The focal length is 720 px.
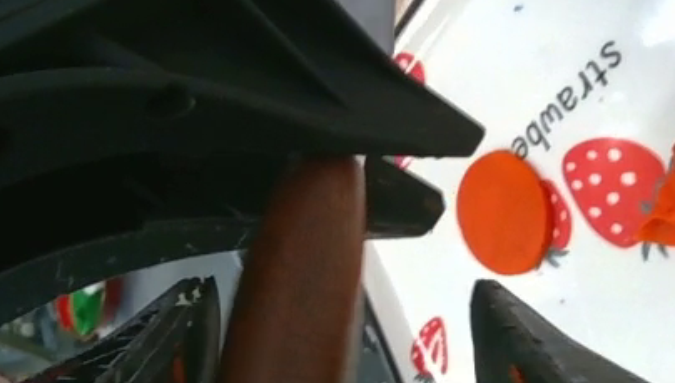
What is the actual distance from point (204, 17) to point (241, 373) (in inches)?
3.34

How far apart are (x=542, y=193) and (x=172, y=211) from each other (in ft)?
0.73

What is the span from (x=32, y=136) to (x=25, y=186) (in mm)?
43

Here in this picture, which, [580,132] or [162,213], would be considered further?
[580,132]

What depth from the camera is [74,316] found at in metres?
0.98

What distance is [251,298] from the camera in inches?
5.19

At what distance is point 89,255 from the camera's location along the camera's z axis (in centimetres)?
16.1

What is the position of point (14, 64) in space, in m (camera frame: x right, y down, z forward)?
(-0.055, -0.022, 0.124)

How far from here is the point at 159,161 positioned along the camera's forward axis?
17.7 centimetres

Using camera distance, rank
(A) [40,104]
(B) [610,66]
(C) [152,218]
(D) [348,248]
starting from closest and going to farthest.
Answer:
1. (A) [40,104]
2. (D) [348,248]
3. (C) [152,218]
4. (B) [610,66]

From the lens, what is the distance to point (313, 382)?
4.76 inches

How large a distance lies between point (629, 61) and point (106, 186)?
0.23 m

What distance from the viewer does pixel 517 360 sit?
105 mm

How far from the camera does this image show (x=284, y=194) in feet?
0.50

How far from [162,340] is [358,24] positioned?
10.2cm

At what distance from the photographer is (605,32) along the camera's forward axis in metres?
0.31

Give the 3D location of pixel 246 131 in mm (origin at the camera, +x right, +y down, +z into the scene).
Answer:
(-19, -12, 150)

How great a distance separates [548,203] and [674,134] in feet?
0.24

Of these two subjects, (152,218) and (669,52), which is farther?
(669,52)

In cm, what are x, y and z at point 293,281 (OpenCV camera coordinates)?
(-0.8, 1.7, 13.4)

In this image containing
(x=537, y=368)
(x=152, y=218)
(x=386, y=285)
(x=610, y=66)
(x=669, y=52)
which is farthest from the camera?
(x=386, y=285)

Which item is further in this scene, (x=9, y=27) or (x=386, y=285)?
(x=386, y=285)

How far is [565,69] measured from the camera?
33.0 cm
